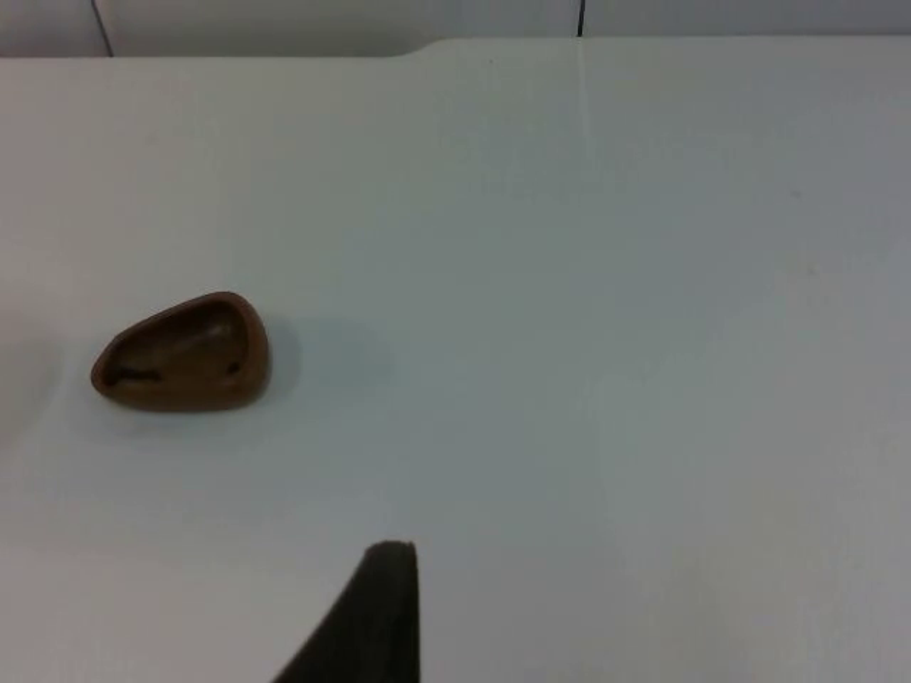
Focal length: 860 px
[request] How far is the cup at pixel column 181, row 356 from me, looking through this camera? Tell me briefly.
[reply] The distance between the lens and the cup at pixel column 181, row 356 is 496 mm.
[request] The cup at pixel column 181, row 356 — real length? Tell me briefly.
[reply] Measured end to end, the cup at pixel column 181, row 356 is approximately 96 mm.
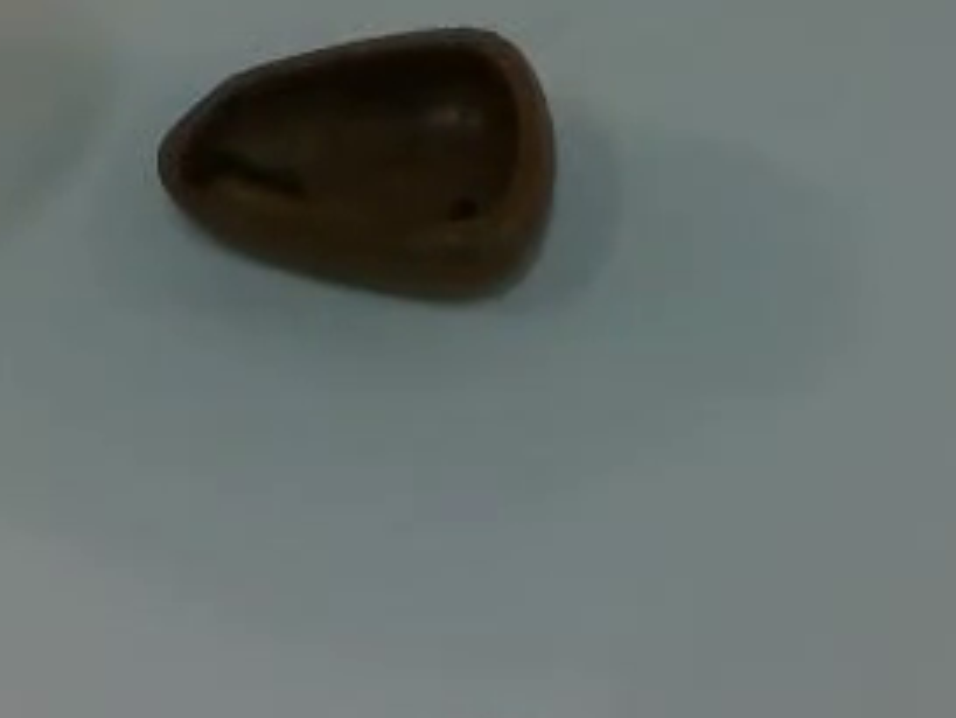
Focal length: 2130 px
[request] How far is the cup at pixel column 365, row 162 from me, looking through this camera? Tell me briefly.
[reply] The distance between the lens and the cup at pixel column 365, row 162 is 522 mm.
